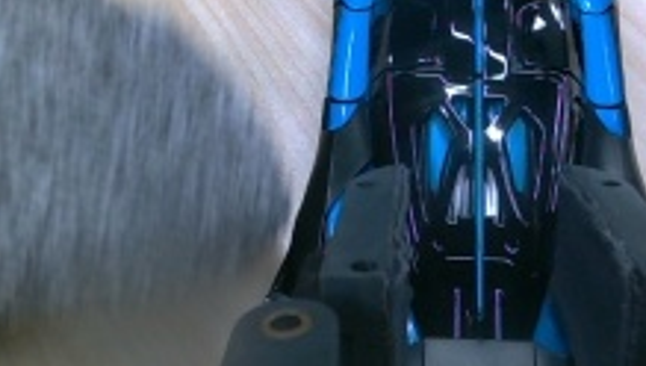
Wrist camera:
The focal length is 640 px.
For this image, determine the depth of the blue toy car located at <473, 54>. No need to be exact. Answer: Around 120 mm.
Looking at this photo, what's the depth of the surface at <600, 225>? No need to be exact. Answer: Around 73 mm.
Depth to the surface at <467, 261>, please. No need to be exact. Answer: Around 100 mm.
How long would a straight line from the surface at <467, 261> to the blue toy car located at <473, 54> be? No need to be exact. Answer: Around 43 mm.
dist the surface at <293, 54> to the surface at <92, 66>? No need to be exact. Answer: Around 67 mm.
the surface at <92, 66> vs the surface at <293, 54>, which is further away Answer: The surface at <293, 54>.
